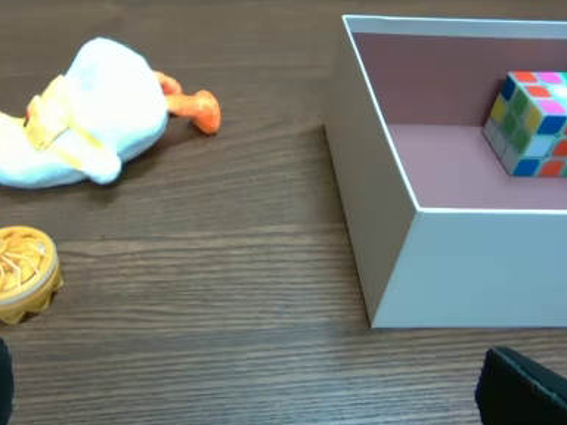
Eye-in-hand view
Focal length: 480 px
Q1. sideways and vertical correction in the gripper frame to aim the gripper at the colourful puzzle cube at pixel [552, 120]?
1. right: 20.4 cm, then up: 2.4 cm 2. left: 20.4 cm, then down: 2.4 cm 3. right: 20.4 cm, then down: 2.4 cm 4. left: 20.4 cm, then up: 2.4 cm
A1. 3. right: 20.4 cm, then down: 2.4 cm

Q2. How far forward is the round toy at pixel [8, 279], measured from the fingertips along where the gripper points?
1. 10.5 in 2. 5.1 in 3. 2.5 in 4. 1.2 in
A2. 2. 5.1 in

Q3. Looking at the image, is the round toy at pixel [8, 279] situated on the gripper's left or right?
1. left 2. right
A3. 1. left

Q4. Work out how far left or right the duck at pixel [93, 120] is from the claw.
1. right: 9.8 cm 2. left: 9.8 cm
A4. 2. left: 9.8 cm

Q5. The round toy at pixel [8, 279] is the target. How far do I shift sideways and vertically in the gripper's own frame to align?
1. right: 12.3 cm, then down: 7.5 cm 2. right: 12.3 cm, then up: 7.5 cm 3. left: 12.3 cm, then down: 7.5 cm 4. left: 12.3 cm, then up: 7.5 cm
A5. 3. left: 12.3 cm, then down: 7.5 cm

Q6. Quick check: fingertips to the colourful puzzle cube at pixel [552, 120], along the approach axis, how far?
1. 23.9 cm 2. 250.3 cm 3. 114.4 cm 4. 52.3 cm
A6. 1. 23.9 cm

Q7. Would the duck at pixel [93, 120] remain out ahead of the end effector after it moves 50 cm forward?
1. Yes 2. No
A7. 2. No

